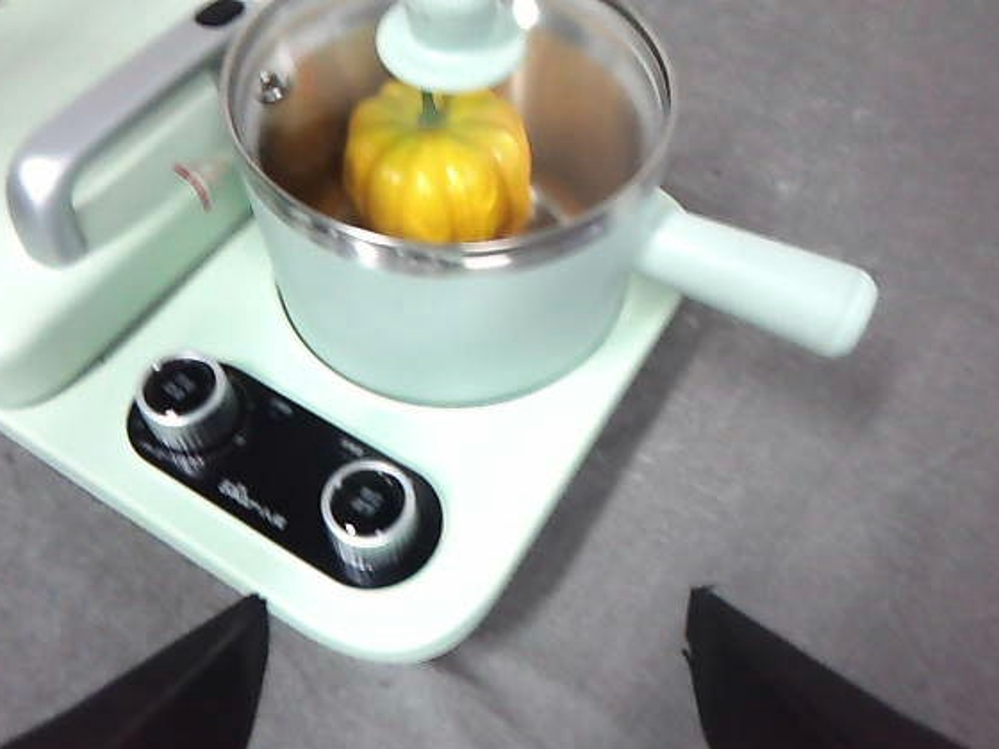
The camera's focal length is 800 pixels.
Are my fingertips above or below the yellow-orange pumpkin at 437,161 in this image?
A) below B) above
A
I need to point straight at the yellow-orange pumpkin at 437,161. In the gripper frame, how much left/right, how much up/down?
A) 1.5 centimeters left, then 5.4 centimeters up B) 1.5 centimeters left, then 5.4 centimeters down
A
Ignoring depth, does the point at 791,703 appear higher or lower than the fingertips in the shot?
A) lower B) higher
A
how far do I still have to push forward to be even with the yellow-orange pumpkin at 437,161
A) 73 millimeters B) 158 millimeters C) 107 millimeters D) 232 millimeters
D
